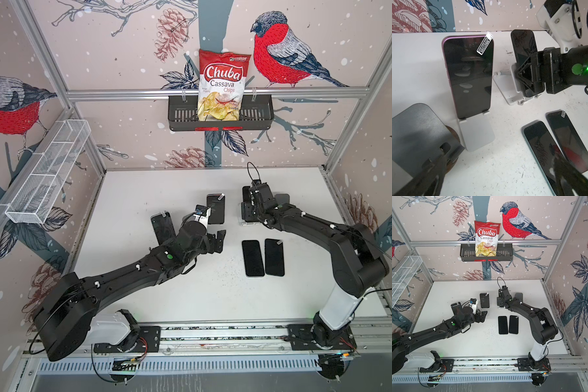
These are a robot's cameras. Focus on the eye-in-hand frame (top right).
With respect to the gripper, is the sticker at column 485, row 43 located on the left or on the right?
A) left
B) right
A
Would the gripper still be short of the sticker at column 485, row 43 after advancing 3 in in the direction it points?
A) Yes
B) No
A
